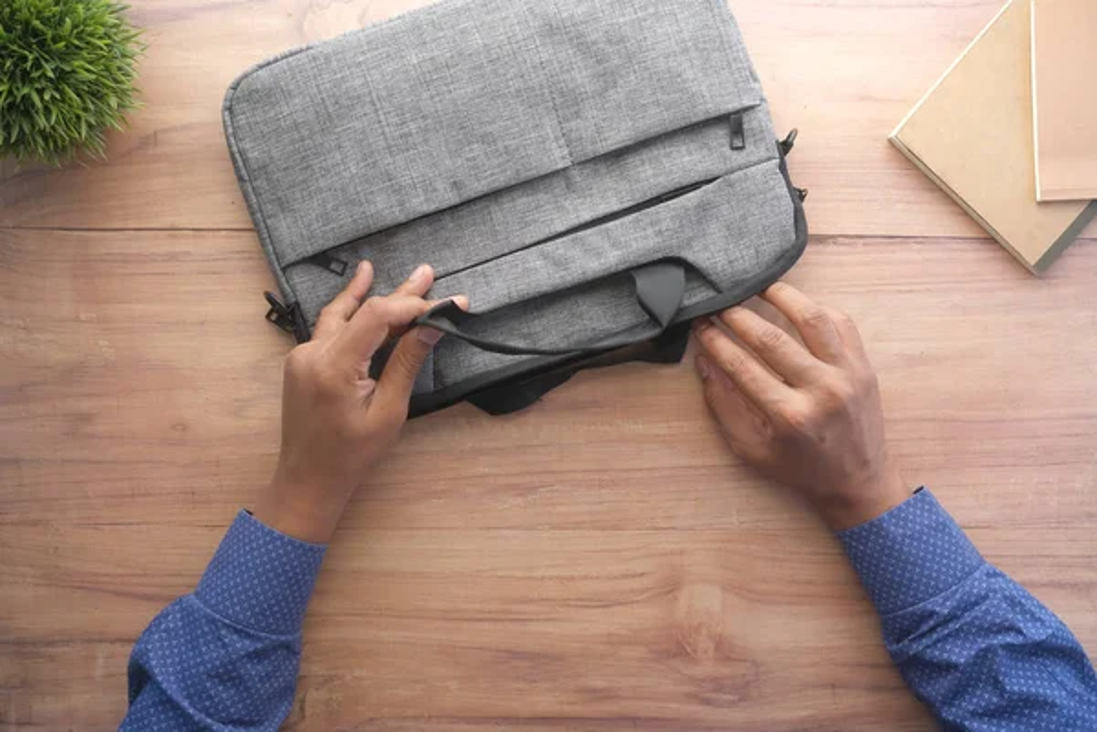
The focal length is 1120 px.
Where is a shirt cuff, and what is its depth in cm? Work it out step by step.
Pixel: (911, 553)
Opposite edges: (852, 564), (969, 542)
Size in the image = √((969 − 852)² + (564 − 542)²) = 119 px
True size ≈ 8.6 cm
Distance = focal length × true size ÷ size in the image = 1120 × 8.6 ÷ 119 = 80.9 cm
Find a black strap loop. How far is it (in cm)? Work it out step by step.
Pixel: (648, 295)
Opposite edges: (417, 324), (684, 295)
Size in the image = √((684 − 417)² + (324 − 295)²) = 269 px
True size ≈ 18.7 cm
Distance = focal length × true size ÷ size in the image = 1120 × 18.7 ÷ 269 = 77.9 cm
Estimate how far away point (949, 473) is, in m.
0.86
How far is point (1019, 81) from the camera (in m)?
0.84
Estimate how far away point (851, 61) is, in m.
0.85
